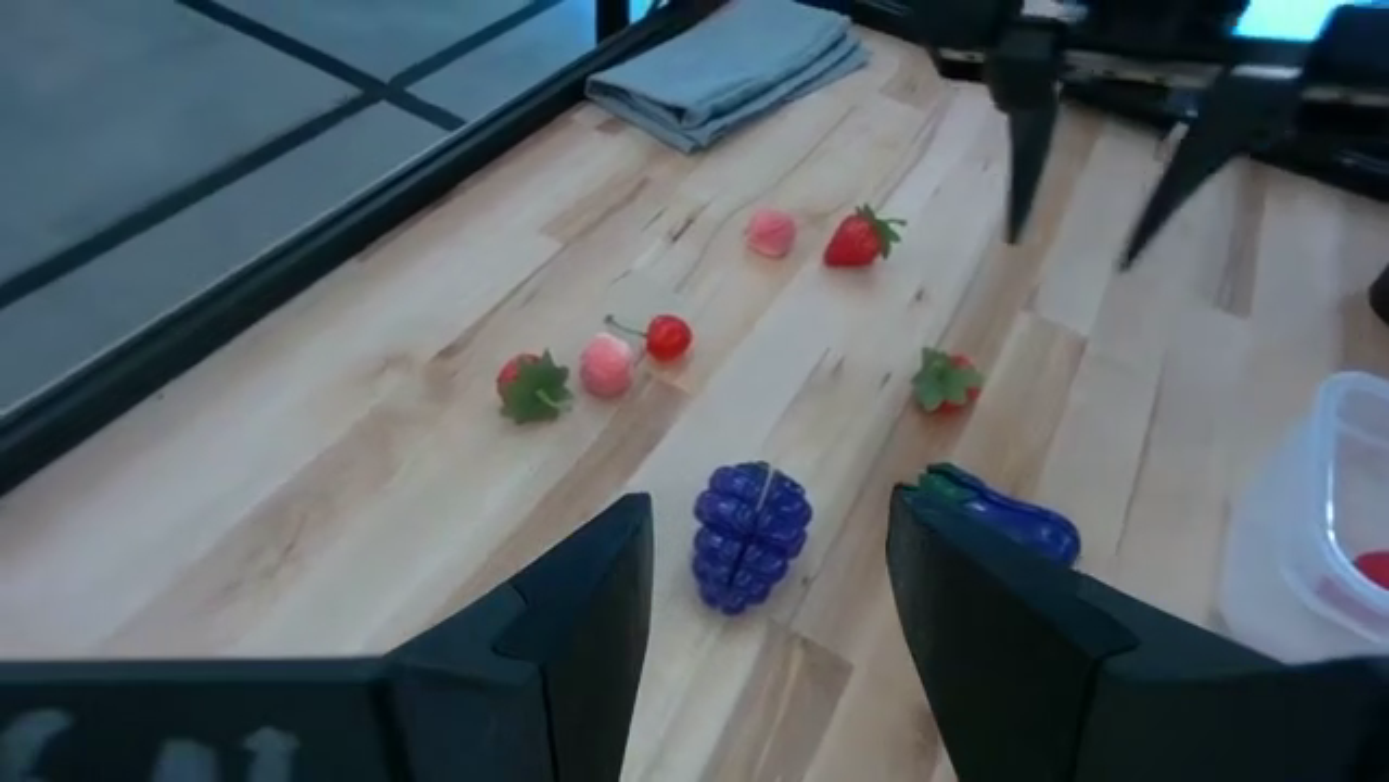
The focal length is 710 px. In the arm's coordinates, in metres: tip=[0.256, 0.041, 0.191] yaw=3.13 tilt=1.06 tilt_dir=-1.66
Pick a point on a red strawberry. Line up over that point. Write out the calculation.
Red strawberry: at (864, 237)
Going straight down, the gripper lands: below the image
Offset right in the image ≈ 0.112 m
Offset up in the image ≈ 0.300 m
Image right, in the arm's axes = (cos(yaw), sin(yaw)) = (cos(3.13), sin(3.13)) = (-1.000, 0.012)
Image up, in the arm's axes = (-sin(yaw), cos(yaw)) = (-0.012, -1.000)
Move = offset right · image right + offset up · image up = 0.112 · (-1.000, 0.012) + 0.300 · (-0.012, -1.000) = (-0.116, -0.299) m
New position = tip + move = (0.256, 0.041) + (-0.116, -0.299) = (0.140, -0.258) m
Length of the move = √((-0.116)² + (-0.299)²) = 0.321 m
Already lined up (within 0.02 m)? 0.321 ≥ 0.02, so no
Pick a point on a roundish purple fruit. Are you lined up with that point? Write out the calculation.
Roundish purple fruit: at (749, 507)
Going straight down, the gripper lands: below the image
Offset right in the image ≈ 0.029 m
Offset up in the image ≈ 0.098 m
Image right, in the arm's axes = (cos(yaw), sin(yaw)) = (cos(3.13), sin(3.13)) = (-1.000, 0.012)
Image up, in the arm's axes = (-sin(yaw), cos(yaw)) = (-0.012, -1.000)
Move = offset right · image right + offset up · image up = 0.029 · (-1.000, 0.012) + 0.098 · (-0.012, -1.000) = (-0.030, -0.098) m
New position = tip + move = (0.256, 0.041) + (-0.030, -0.098) = (0.226, -0.057) m
Length of the move = √((-0.030)² + (-0.098)²) = 0.102 m
Lined up (within 0.02 m)? 0.102 ≥ 0.02, so no
